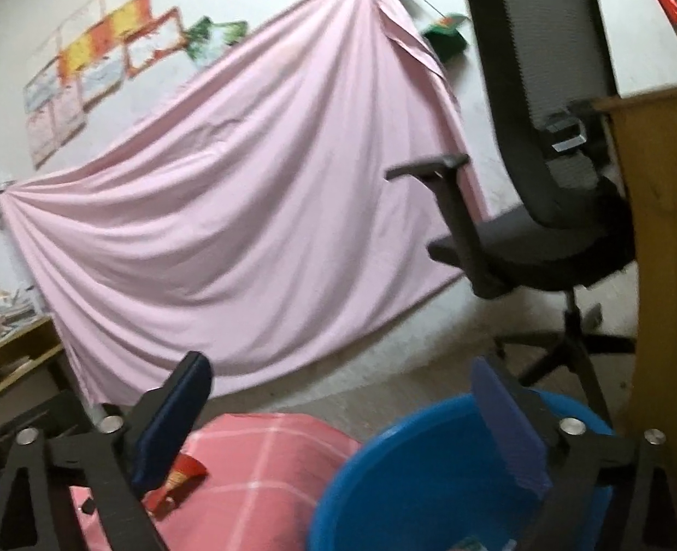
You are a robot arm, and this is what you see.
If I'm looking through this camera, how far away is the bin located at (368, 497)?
Estimated at 279mm.
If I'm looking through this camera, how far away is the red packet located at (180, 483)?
Estimated at 248mm.
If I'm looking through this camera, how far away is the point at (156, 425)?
Estimated at 67mm.
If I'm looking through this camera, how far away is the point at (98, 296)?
Estimated at 1027mm.
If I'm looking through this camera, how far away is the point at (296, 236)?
Estimated at 1042mm.
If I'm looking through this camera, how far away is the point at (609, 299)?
Estimated at 949mm.
